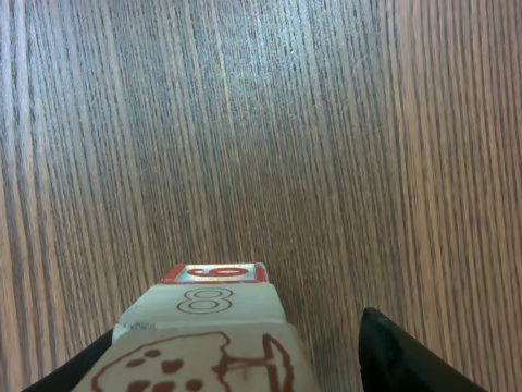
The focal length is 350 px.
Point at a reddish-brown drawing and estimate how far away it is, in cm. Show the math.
Pixel: (186, 369)
Opposite edges: (112, 361), (290, 361)
Span in the image = 290 - 112 = 178 px
True span ≈ 2.6 cm
Depth = focal length * true span / span in the image = 350 * 2.6 / 178 = 5.1 cm
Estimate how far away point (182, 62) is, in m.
0.12
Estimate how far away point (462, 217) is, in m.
0.12
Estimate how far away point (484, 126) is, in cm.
12.4
